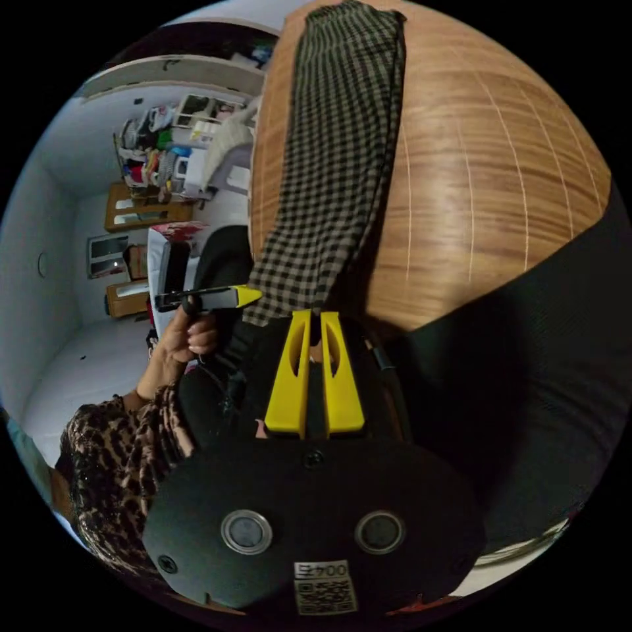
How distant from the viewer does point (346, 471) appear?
0.042 meters

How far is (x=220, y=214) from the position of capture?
212.8 cm

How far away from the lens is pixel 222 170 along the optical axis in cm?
64.2

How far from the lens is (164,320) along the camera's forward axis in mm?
942

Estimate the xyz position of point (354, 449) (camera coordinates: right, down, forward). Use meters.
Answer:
(0.011, 0.039, 0.047)

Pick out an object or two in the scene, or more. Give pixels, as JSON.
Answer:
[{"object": "plaid pants", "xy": [342, 151]}]

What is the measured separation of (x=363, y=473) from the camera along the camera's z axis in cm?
4.1

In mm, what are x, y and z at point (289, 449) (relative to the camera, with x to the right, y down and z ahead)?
(-8, 39, 48)

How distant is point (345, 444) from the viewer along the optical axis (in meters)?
0.049

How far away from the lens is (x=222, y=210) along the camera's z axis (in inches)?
81.16

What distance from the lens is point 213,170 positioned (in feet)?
2.006
